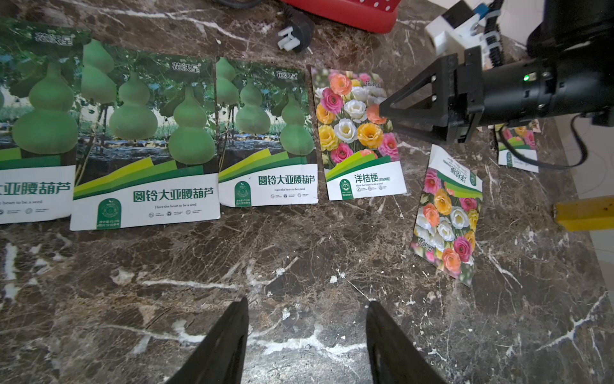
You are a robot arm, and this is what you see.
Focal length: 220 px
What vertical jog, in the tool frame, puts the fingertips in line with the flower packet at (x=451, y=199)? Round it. down: 7 centimeters
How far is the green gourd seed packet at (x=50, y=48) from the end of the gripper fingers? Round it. about 31 centimeters
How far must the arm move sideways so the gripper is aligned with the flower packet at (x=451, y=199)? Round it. right: 23 centimeters
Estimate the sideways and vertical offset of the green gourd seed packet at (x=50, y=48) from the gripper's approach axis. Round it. left: 24 centimeters / up: 11 centimeters
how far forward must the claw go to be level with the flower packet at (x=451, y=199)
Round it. about 23 centimeters
